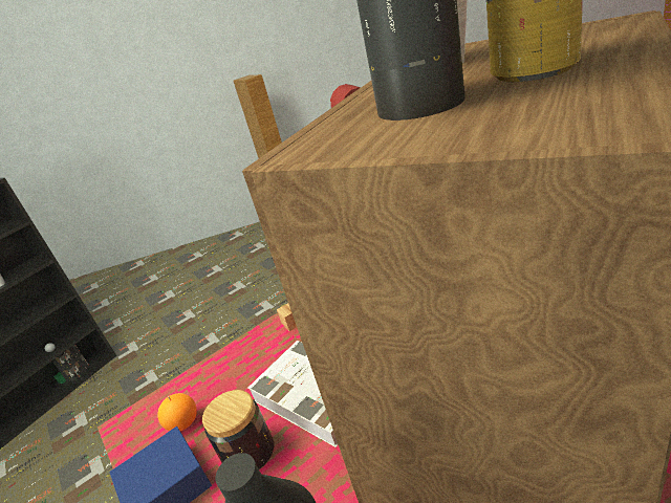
<question>What is the depth value of the jar @ (237, 428)? Answer in a sentence.</question>
<answer>The jar @ (237, 428) appears at a camera distance of 64.6 cm.</answer>
<question>From where the camera stands, is the spot at (469, 175) or the spot at (142, 456) closer? Answer in a sentence.</question>
<answer>When the spot at (469, 175) and the spot at (142, 456) are compared by distance to the camera, the closer is the spot at (469, 175).</answer>
<question>how far is the jar @ (237, 428) from the box @ (160, 473) in real life
Answer in a sentence.</question>
<answer>The direct distance between the box @ (160, 473) and the jar @ (237, 428) works out to 14.2 cm.</answer>
<question>Camera-to-spot at (668, 288) range? Answer in a sentence.</question>
<answer>The camera is separated from the spot at (668, 288) by 25.6 cm.</answer>
<question>How far is the spot at (322, 462) located from the spot at (668, 288)? Answer in a sentence.</question>
<answer>The distance of the spot at (322, 462) from the spot at (668, 288) is about 55.7 cm.</answer>
<question>depth from camera for the box @ (160, 473)
Answer in a sentence.</question>
<answer>Measured from the camera, the box @ (160, 473) is 67.0 cm away.</answer>
<question>Is the spot at (125, 485) less than 40 cm from the camera? Return a boolean.</question>
<answer>False</answer>
<question>How far away from the viewer does the spot at (354, 479) sit? Answer in a sentence.</question>
<answer>Along the camera's viewing axis, the spot at (354, 479) is 55.1 cm out.</answer>
